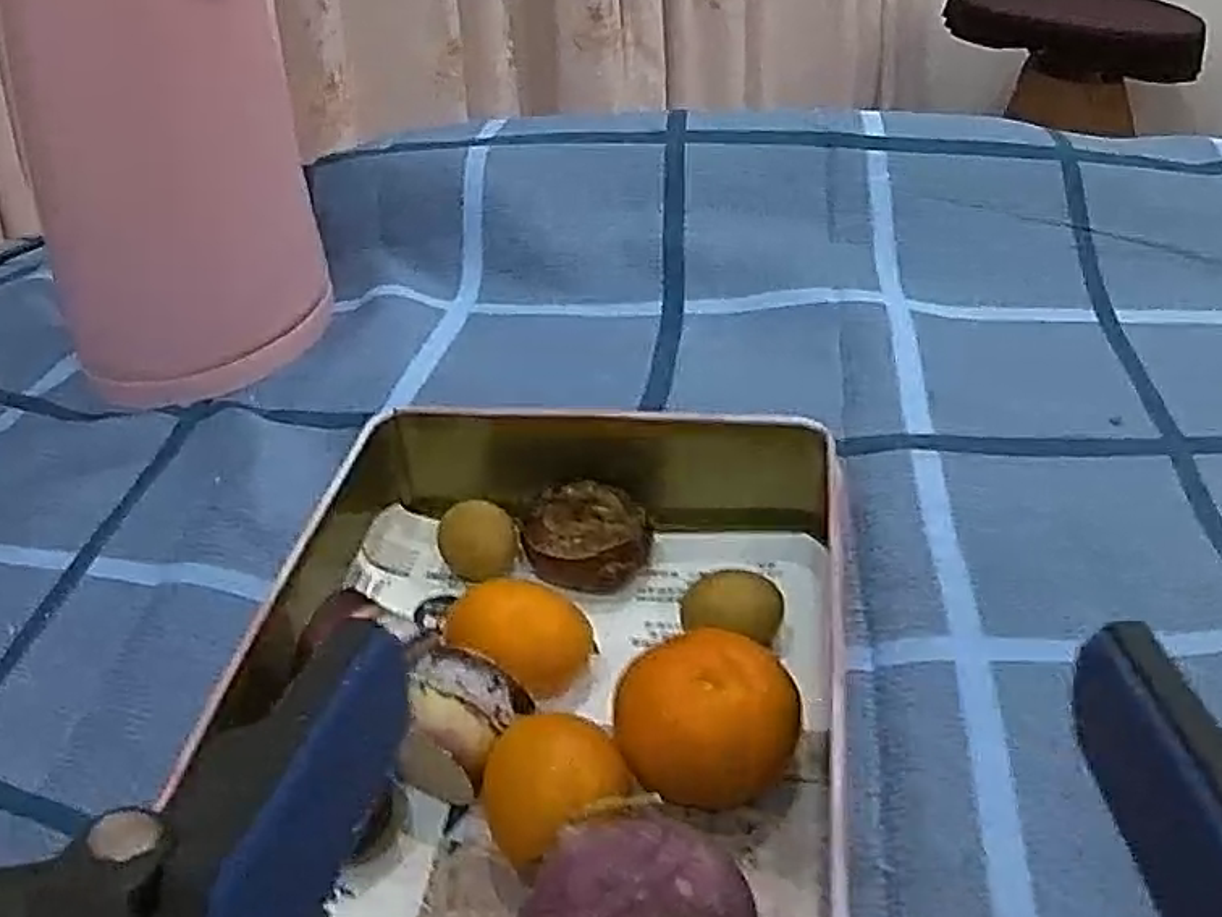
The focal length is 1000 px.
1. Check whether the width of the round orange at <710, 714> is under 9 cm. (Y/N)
Y.
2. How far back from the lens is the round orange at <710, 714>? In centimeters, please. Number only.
22.2
